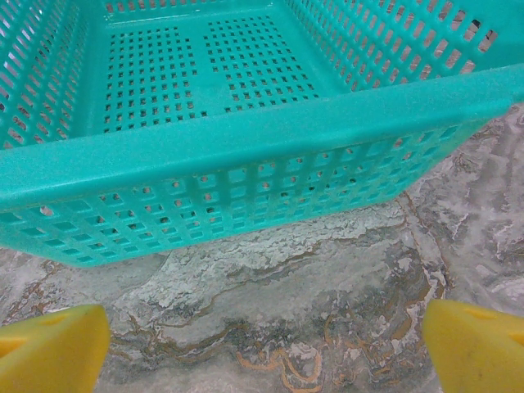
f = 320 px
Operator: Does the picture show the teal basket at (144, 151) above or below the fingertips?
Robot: above
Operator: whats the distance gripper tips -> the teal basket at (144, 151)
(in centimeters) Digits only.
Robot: 5.7
